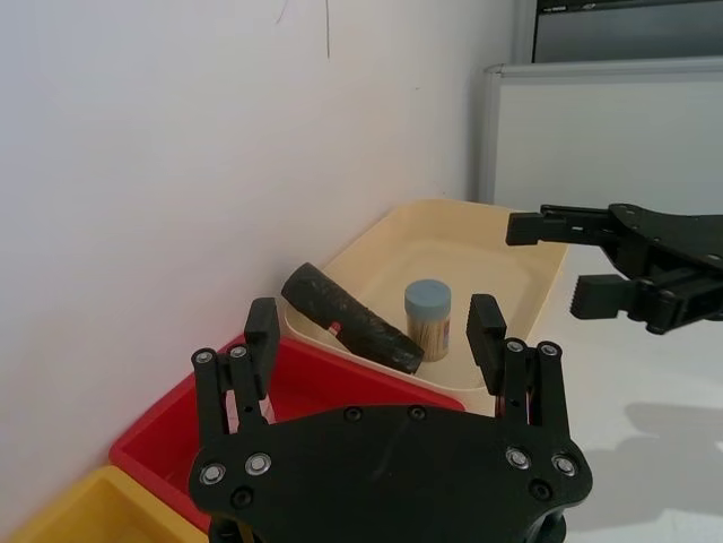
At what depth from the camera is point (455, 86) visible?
2.571 feet

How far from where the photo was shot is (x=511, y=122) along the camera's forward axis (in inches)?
33.81

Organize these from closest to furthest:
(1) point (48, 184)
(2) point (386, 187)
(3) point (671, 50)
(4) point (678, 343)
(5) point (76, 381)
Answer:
(1) point (48, 184) < (5) point (76, 381) < (4) point (678, 343) < (2) point (386, 187) < (3) point (671, 50)

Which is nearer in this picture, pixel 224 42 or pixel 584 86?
pixel 224 42

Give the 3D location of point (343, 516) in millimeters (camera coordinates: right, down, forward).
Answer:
(-3, 51, 92)

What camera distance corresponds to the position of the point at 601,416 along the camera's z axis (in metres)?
0.432

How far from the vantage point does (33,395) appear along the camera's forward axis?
30.0cm

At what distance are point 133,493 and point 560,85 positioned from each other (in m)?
0.848

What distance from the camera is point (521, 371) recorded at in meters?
0.141

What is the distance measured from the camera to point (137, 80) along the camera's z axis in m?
0.310

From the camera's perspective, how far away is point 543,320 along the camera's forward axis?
1.854 ft

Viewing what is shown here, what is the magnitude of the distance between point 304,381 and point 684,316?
33.8cm

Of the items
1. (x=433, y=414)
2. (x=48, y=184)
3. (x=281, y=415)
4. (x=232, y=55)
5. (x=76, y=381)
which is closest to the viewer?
(x=433, y=414)

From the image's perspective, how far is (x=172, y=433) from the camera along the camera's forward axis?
39.0 centimetres

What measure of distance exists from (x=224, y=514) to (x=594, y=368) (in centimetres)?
48.9

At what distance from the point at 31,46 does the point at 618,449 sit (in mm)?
535

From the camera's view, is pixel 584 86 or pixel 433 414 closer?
pixel 433 414

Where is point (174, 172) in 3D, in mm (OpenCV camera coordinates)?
(-150, -81, 357)

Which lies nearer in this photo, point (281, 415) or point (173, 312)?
point (173, 312)

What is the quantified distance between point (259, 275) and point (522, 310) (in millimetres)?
335

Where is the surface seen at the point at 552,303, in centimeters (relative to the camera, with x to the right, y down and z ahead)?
(25.8, 4.1, 59.3)

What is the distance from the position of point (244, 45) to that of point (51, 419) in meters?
0.330

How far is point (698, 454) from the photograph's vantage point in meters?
0.389
